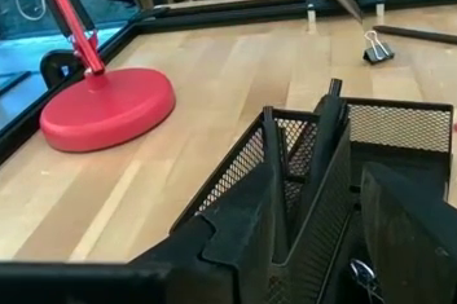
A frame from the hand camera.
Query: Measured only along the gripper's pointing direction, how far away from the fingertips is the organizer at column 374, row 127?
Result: The organizer at column 374, row 127 is 9 in ahead.
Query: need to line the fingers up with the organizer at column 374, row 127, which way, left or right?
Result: My answer: right.
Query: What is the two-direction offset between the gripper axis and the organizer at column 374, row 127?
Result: Move 3 in to the right and 3 in down.
